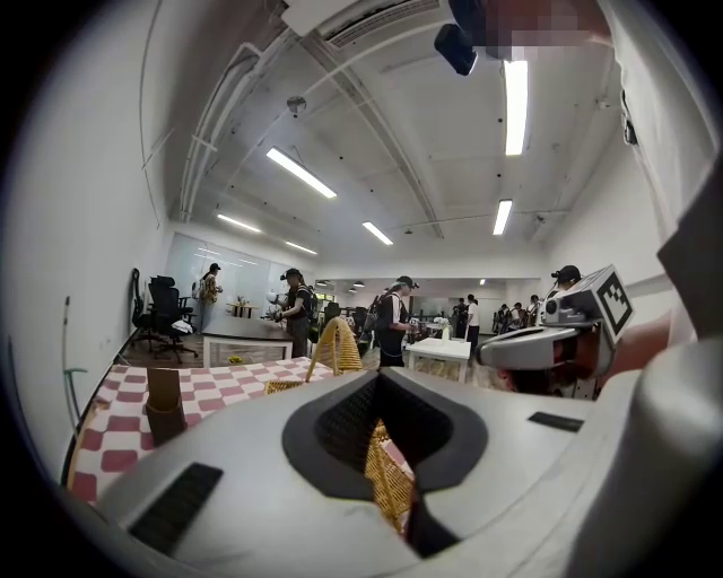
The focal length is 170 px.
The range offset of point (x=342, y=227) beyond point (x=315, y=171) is 2.40 m.
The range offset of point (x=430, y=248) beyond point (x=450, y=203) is 1.57 m.
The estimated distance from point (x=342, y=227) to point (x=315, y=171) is 2.44 m.
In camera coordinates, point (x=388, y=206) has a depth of 3.89 m.
